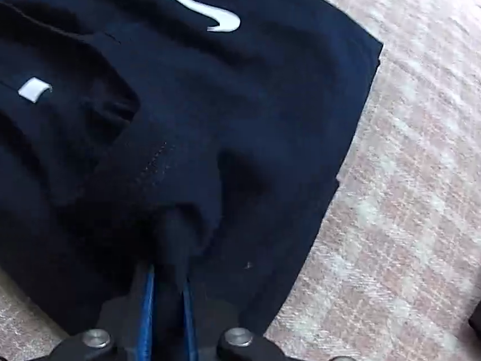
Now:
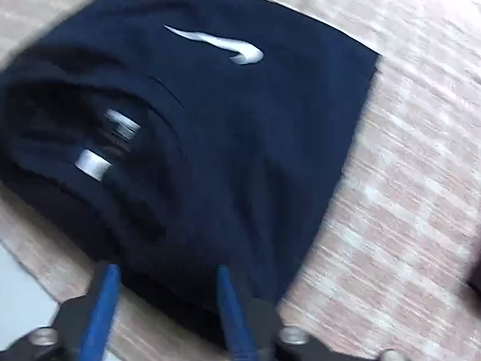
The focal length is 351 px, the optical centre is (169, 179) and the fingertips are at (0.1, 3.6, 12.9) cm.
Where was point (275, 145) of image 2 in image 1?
[255, 135]
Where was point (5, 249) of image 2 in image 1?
out of view
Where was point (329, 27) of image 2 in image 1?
[325, 3]
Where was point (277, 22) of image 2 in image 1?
out of view
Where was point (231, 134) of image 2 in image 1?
[202, 114]
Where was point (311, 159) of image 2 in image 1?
[299, 159]
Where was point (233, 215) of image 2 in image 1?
[199, 220]
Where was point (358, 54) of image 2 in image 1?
[358, 35]
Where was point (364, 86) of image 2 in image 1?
[364, 79]
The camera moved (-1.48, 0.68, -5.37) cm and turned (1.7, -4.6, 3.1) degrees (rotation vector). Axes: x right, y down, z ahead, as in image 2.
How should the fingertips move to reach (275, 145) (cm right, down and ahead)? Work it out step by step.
In image 1: (255, 135)
Lens distortion: small
Corrected for the turn = (255, 135) rotated by (-1.7, 4.6, -3.1) degrees = (283, 139)
Disparity in x = 283 - 275 = 8 px, too small to triangulate
Depth by eye ≈ 21.6 cm
Right of the camera ≈ 6.7 cm
Down from the camera ≈ -2.2 cm
From the fingertips = (right, down, depth) - fingertips = (6.7, -2.2, 21.6) - (0.1, 3.6, 12.9) = (6.6, -5.8, 8.7) cm
Would closing now pinch that exact spot? no
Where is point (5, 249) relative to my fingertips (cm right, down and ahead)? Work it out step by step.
In image 1: out of view, so can't triangulate
Depth by eye ≈ 24.0 cm
Right of the camera ≈ -12.4 cm
Down from the camera ≈ 5.3 cm
From the fingertips = (right, down, depth) - fingertips = (-12.4, 5.3, 24.0) - (0.1, 3.6, 12.9) = (-12.5, 1.7, 11.1) cm
Would closing now pinch that exact spot? no
